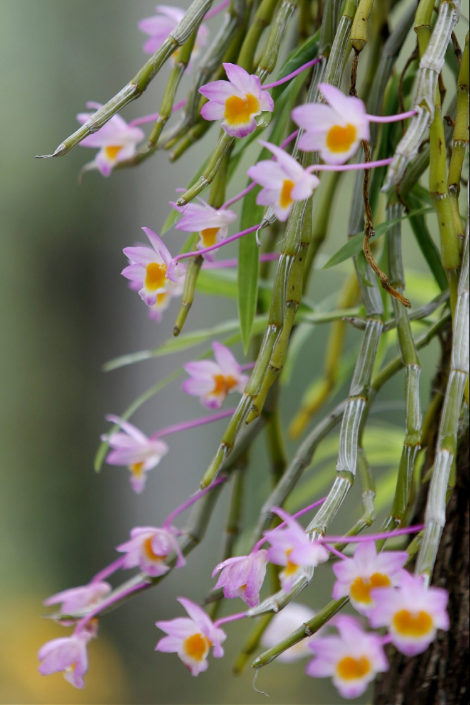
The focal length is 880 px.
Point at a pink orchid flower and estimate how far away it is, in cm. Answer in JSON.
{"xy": [348, 658], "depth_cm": 34.5}
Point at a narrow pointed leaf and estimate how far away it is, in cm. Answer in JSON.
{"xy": [360, 238], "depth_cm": 44.7}
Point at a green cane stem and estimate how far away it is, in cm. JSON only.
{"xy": [459, 139], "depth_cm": 40.5}
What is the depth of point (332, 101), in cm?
33.6
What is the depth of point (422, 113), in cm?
35.3
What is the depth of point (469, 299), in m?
0.39
